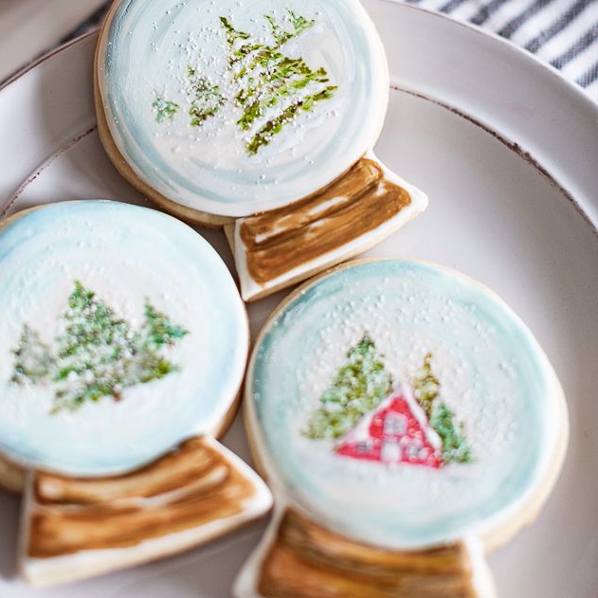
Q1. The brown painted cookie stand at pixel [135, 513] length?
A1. approximately 2.3 in

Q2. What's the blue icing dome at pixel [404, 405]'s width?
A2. approximately 3.0 in

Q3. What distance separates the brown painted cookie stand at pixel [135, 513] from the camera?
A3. approximately 14.7 in

